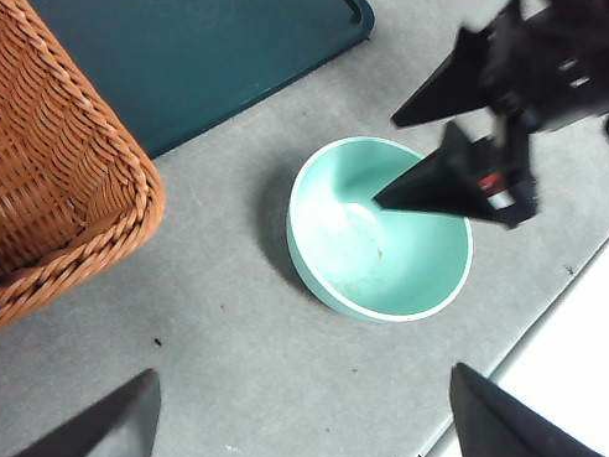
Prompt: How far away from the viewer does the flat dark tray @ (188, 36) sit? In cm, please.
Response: About 40.8 cm.

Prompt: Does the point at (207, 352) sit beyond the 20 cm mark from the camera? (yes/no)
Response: yes

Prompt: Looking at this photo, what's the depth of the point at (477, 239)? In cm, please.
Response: Roughly 42.5 cm from the viewpoint.

